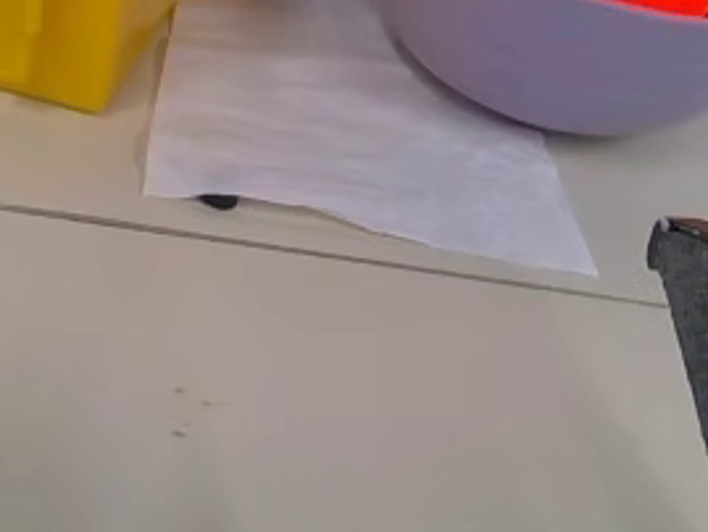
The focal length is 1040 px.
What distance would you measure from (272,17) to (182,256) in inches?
6.23

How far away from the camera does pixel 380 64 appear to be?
14.81 inches

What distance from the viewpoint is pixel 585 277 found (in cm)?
29.9

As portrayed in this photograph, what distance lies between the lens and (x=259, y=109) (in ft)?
1.084

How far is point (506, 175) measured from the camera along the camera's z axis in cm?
33.8

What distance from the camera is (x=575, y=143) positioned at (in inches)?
14.47

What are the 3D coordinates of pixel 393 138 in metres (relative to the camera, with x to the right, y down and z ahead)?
(0.012, -0.041, 0.338)

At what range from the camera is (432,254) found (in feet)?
0.948

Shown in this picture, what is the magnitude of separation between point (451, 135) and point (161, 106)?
9.7 cm

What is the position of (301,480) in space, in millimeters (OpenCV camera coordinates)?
(-11, 42, 208)

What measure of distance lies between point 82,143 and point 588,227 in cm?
15.2

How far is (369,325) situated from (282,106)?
108 millimetres

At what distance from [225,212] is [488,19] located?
104 millimetres

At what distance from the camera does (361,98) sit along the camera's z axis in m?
0.353

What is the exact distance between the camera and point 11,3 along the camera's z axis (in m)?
0.270

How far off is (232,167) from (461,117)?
0.098 m

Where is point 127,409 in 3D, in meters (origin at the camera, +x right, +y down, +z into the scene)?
(-0.046, 0.029, 0.209)

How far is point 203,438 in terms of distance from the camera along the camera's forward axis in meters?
0.209
